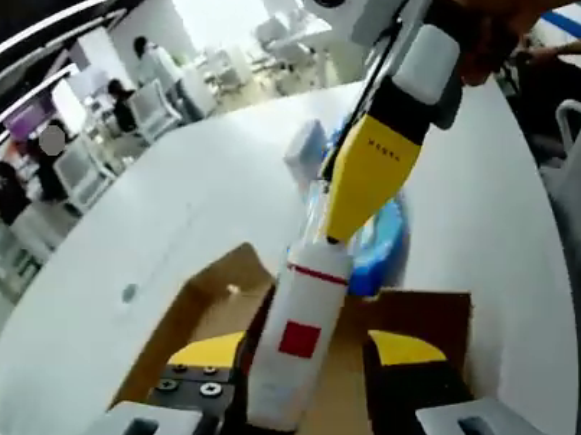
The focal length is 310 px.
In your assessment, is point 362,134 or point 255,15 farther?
point 255,15

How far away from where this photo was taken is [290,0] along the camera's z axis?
152.44 inches

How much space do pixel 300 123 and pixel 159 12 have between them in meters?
5.704

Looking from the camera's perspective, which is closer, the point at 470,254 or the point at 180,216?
the point at 470,254

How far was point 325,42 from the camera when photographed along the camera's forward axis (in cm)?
199.6

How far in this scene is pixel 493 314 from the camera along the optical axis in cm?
22.5

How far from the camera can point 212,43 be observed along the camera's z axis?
456.5 centimetres

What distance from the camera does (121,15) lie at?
442.9 centimetres

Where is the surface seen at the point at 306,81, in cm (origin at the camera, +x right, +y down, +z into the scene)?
(17.7, -163.9, 341.8)

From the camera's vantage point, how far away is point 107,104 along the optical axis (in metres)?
3.156

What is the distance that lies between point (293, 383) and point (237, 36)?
17.792 feet

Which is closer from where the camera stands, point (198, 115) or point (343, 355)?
point (343, 355)

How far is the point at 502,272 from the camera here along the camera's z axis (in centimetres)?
24.9

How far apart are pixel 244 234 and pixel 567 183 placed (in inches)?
18.12

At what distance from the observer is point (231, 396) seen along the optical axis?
69mm

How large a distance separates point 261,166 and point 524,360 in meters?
0.558

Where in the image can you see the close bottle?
(296, 339)

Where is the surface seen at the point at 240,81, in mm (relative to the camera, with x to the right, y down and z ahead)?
(-821, -2137, 4437)
